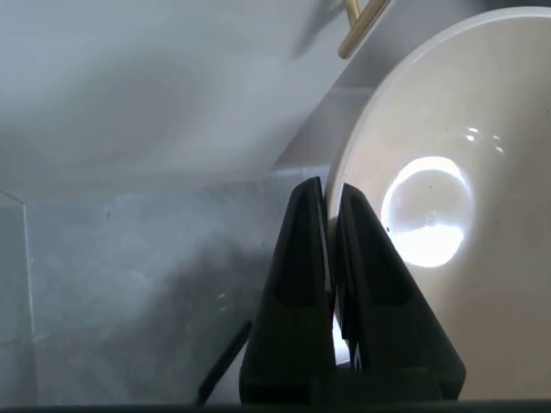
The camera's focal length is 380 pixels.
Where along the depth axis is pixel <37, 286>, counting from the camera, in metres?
Somewhere near 0.683 m.
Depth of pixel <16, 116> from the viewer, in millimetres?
339 mm, roughly.
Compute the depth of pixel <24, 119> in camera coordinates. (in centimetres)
About 34.9 cm.
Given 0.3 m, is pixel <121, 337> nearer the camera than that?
no
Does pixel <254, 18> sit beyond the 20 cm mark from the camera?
yes
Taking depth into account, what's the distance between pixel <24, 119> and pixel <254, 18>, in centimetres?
roughly 23.0 cm
